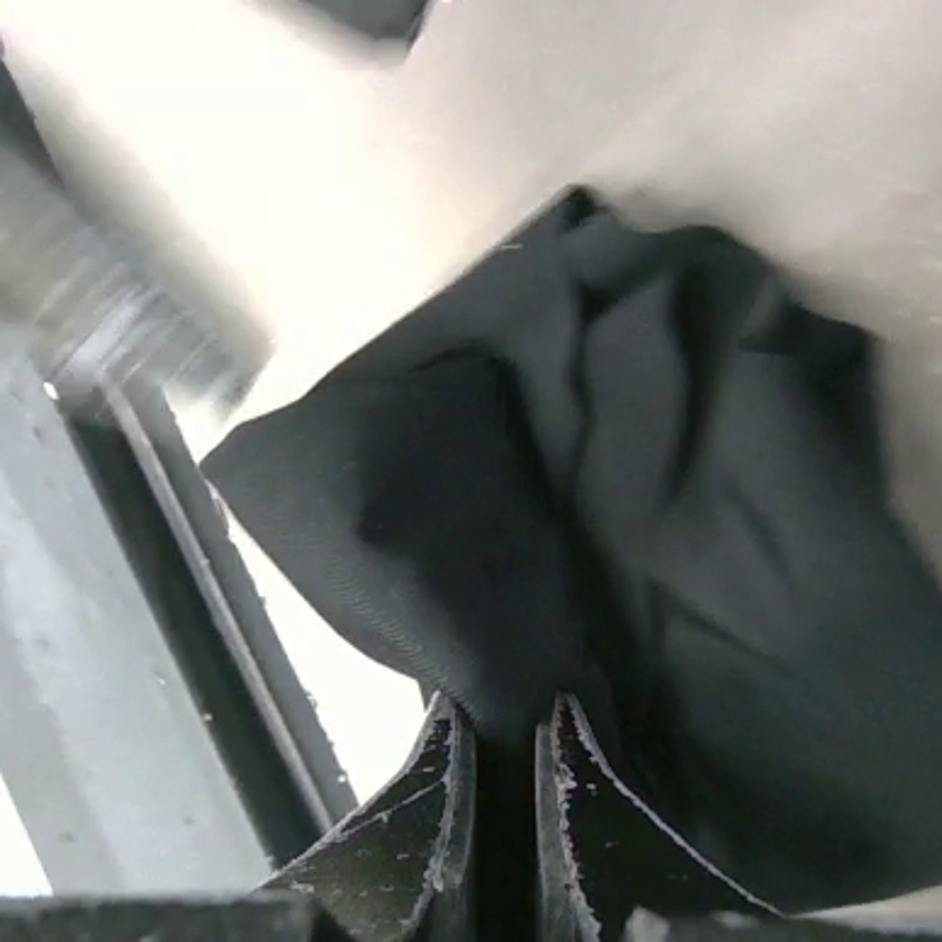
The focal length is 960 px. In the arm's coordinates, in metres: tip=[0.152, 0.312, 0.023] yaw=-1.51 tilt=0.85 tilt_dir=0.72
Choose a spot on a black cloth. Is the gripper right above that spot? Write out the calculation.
Black cloth: at (597, 478)
Where the gripper would land: (563, 690)
Offset right in the image ≈ 0.011 m
Offset up in the image ≈ 0.037 m
Image right, in the arm's axes = (cos(yaw), sin(yaw)) = (cos(-1.51), sin(-1.51)) = (0.061, -0.998)
Image up, in the arm's axes = (-sin(yaw), cos(yaw)) = (0.998, 0.061)
Move = offset right · image right + offset up · image up = 0.011 · (0.061, -0.998) + 0.037 · (0.998, 0.061) = (0.038, -0.009) m
Goal = tip + move = (0.152, 0.312) + (0.038, -0.009) = (0.190, 0.303) m
Distance to move = √(0.038² + (-0.009)²) = 0.039 m
Lined up (within 0.02 m)? 0.039 ≥ 0.02, so no
